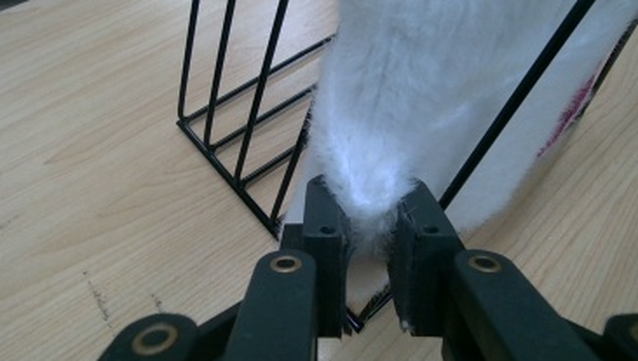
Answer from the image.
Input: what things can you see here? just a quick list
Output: gripper, fluffy white material, wire rack, wood-grain surface
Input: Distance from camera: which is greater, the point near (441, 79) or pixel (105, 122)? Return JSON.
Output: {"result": "pixel (105, 122)"}
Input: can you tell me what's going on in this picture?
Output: a black gripper is closed in around some fluffy white material that's in a black wire frame on a wood-grain surface.
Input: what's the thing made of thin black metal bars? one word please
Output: rack
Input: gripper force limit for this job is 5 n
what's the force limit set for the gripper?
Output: 5 n
